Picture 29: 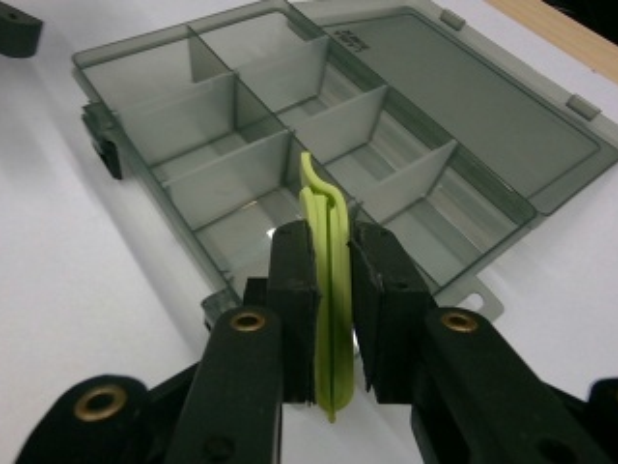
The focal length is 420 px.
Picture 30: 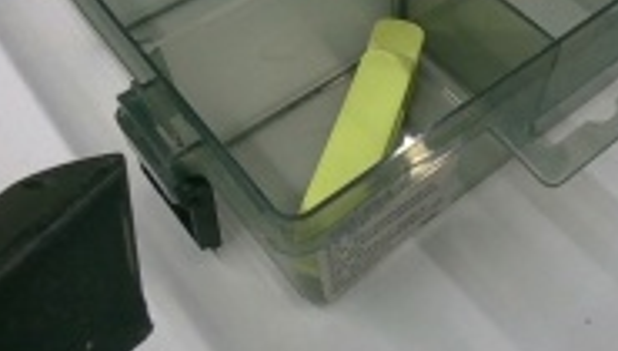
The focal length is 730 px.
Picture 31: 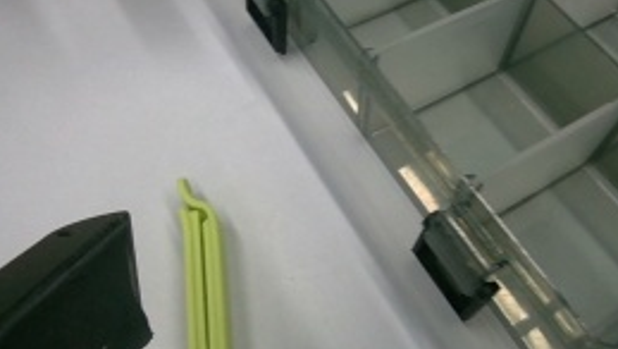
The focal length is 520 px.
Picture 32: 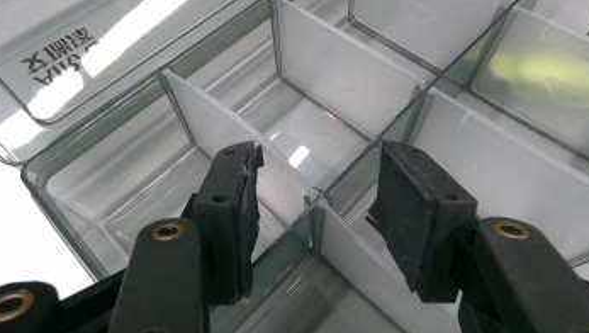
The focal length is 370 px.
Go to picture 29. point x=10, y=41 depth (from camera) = 0.185 m
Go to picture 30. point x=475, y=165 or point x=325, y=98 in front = point x=475, y=165
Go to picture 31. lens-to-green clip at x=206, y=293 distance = 0.151 m
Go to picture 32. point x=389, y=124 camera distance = 0.104 m
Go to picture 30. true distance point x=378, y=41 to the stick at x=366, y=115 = 0.022 m
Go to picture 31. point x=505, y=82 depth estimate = 0.196 m
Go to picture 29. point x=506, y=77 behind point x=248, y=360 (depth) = 0.246 m
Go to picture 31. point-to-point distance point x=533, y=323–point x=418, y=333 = 0.035 m
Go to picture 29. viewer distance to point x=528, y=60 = 0.327 m
